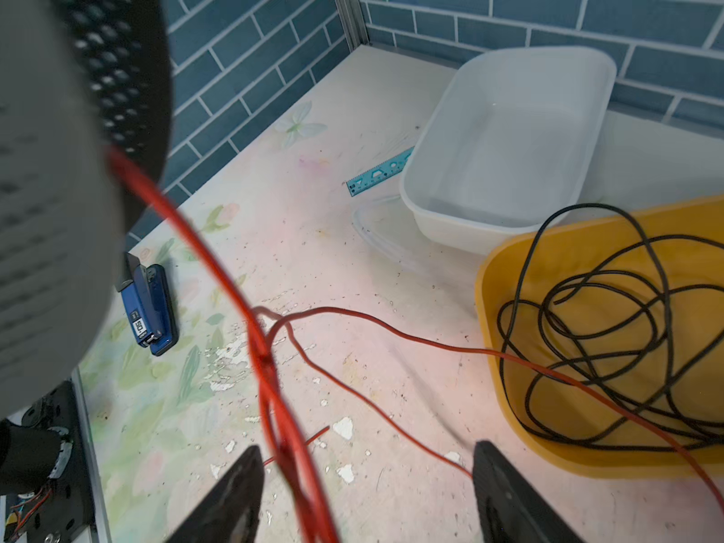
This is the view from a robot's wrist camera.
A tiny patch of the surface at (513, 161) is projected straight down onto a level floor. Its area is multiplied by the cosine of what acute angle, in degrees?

2

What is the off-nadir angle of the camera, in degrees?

36

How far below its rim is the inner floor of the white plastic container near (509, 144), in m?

0.064

